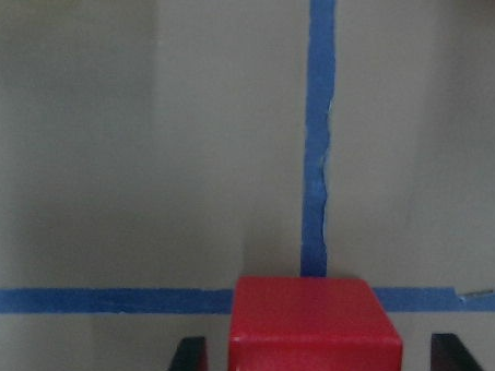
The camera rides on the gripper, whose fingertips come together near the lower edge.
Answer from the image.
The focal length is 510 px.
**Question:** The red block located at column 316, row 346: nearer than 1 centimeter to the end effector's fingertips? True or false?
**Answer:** false

